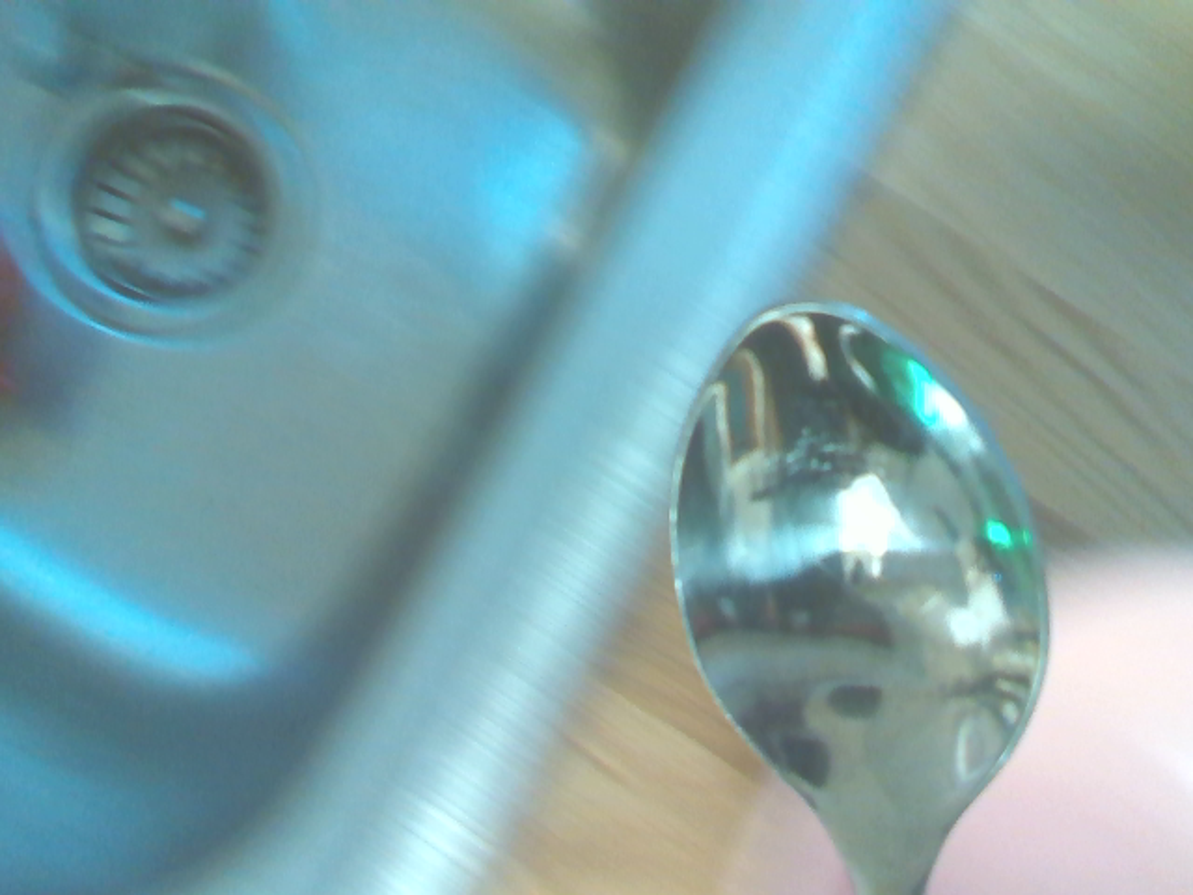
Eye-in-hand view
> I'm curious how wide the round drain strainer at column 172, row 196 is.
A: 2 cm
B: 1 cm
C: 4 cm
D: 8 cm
D: 8 cm
